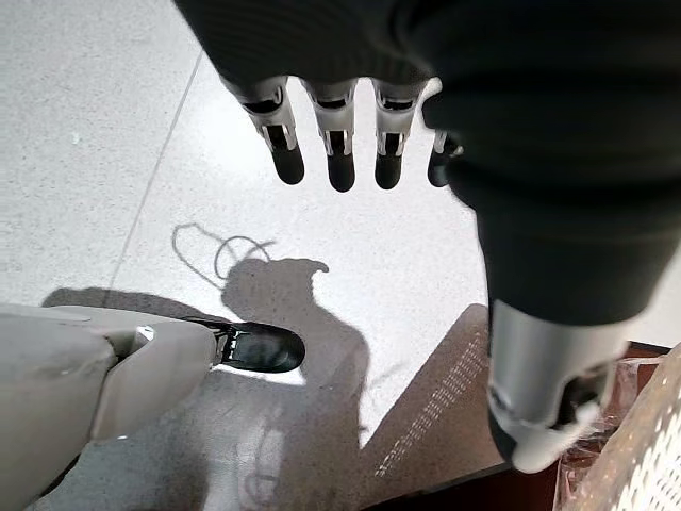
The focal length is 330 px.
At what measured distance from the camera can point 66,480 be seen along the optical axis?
43.4cm

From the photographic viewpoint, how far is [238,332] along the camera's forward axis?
483 millimetres

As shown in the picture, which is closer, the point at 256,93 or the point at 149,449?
the point at 256,93

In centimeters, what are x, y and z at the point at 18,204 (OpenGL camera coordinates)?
(-45.1, 9.5, -45.3)

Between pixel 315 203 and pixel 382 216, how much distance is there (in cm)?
12.1

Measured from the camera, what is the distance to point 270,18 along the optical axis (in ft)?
0.207

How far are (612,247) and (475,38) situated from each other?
3.8cm

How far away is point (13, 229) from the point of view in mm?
448

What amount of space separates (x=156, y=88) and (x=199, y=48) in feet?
0.330

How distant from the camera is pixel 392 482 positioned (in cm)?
52.8

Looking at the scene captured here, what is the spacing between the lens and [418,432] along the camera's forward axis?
0.551 metres

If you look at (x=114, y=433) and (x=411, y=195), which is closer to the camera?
(x=114, y=433)

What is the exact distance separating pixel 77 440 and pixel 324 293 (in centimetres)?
38.9

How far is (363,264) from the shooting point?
0.569 m

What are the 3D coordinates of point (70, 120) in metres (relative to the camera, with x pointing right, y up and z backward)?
(-0.403, 0.224, -0.483)

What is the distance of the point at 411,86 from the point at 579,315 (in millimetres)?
99

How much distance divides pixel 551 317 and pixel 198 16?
3.52 inches

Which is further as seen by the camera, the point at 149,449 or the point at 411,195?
the point at 411,195

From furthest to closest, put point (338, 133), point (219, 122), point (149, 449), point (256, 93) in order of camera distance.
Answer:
point (219, 122) > point (149, 449) > point (338, 133) > point (256, 93)

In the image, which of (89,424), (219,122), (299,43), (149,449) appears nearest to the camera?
(299,43)

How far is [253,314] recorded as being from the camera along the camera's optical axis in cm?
51.7

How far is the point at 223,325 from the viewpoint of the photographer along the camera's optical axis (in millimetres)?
480

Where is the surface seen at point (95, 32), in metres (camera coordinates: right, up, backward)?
(-0.389, 0.373, -0.508)
